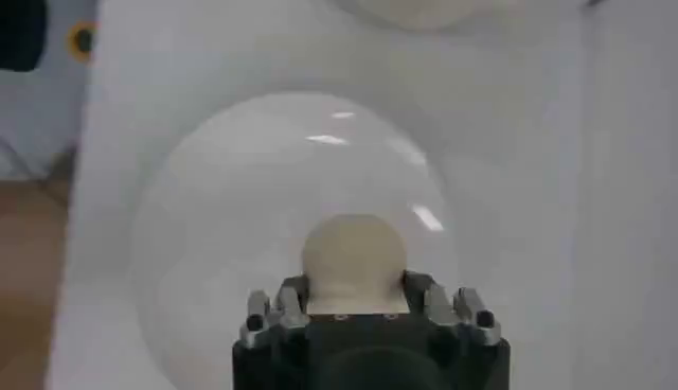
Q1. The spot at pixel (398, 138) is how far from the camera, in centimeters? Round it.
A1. about 34 centimeters

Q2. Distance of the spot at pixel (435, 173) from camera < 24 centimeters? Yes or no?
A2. no

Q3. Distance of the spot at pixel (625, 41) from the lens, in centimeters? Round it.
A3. about 46 centimeters

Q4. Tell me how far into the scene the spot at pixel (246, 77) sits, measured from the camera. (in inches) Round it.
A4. about 12 inches

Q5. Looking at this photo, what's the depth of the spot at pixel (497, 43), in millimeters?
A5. about 407 millimeters

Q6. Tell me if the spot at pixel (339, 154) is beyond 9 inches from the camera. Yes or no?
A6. yes

